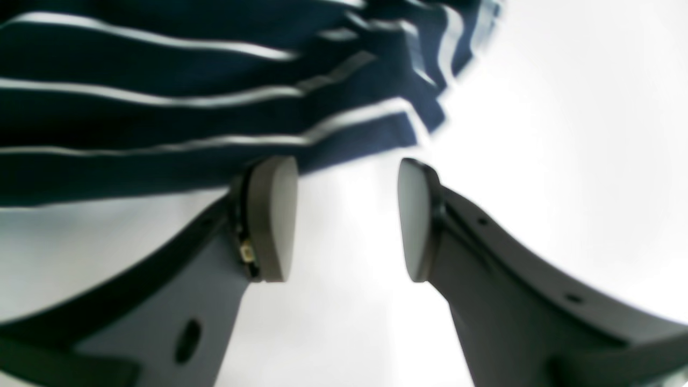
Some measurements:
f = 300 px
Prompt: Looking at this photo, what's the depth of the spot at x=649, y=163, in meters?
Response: The spot at x=649, y=163 sits about 0.22 meters away.

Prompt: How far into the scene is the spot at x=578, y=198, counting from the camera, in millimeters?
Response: I'd say 198 millimeters.

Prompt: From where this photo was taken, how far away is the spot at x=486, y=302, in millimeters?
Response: About 67 millimeters from the camera.

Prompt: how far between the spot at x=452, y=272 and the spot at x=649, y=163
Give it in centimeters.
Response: Around 25 centimeters.

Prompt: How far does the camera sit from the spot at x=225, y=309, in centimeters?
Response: Estimated at 8 centimeters.

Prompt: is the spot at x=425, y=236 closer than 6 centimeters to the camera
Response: nope

